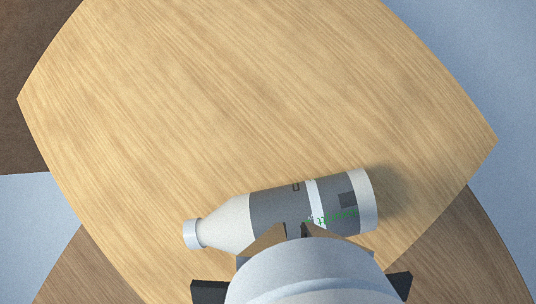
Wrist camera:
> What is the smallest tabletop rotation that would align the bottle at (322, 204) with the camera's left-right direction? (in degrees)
13
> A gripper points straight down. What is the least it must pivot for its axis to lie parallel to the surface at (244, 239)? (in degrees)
81
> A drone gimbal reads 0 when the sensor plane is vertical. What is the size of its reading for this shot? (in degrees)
84
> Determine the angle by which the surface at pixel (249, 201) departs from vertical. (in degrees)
33
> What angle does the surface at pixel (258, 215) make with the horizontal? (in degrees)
25
